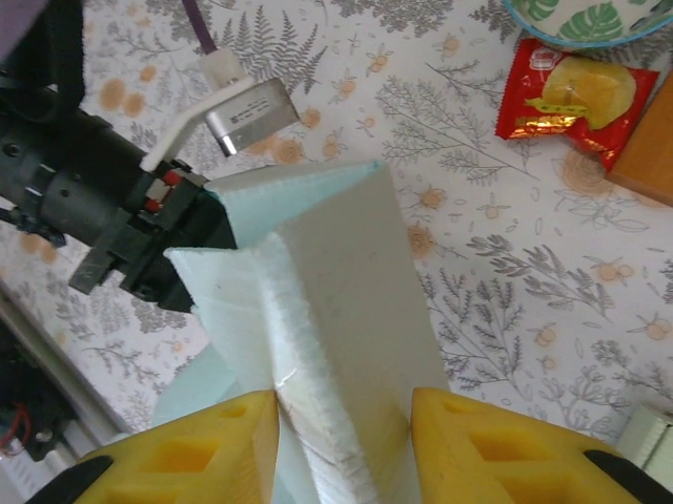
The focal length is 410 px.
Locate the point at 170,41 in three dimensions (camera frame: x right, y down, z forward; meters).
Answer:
(-0.190, -0.238, 0.459)

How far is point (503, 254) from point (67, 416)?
474 millimetres

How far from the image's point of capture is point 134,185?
194 millimetres

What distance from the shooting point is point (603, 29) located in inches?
11.71

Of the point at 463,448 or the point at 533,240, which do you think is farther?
the point at 533,240

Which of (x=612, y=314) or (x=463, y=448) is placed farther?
(x=612, y=314)

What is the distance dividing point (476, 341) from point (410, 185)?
0.447ft

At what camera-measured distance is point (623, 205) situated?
0.950 feet

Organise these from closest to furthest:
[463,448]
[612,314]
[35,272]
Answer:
1. [463,448]
2. [612,314]
3. [35,272]

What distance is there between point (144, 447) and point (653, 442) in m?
0.282

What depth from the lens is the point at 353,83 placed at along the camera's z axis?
0.374 metres

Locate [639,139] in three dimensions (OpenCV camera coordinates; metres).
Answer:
(0.204, -0.076, 0.275)

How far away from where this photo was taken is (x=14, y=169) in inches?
7.06

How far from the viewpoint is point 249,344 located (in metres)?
0.089

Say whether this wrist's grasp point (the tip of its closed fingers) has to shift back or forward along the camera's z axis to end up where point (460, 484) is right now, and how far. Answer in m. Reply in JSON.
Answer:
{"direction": "back", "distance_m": 0.034}

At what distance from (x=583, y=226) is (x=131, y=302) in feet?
1.399

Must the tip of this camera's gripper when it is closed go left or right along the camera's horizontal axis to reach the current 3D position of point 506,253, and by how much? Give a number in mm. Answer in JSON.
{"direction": "right", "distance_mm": 126}

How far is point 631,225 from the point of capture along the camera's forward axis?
0.940 ft

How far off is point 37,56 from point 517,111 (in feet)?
0.950

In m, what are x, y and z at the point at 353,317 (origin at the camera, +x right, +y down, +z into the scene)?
(0.003, 0.014, 0.085)

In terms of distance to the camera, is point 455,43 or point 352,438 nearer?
point 352,438

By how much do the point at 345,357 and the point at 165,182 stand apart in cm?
13.9

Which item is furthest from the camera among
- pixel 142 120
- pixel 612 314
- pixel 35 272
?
pixel 35 272

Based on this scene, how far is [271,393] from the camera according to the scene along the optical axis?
88 millimetres

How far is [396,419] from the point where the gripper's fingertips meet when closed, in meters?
0.013

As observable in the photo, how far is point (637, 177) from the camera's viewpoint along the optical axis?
27.3 cm

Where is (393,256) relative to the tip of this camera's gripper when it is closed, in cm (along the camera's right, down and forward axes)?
(1.2, -3.4, 0.7)
